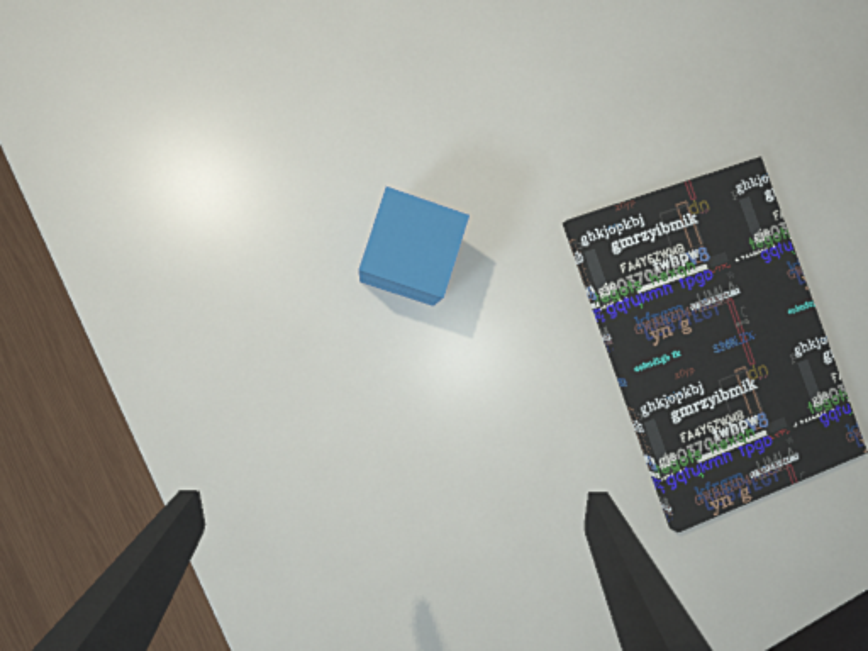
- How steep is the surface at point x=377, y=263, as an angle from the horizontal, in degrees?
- about 1 degree
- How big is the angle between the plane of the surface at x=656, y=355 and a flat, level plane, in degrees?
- about 0 degrees
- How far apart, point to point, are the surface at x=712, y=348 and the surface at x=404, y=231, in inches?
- about 7.8 inches
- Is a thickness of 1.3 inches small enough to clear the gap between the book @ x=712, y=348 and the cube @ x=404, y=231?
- yep
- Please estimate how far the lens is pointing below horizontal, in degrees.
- about 82 degrees
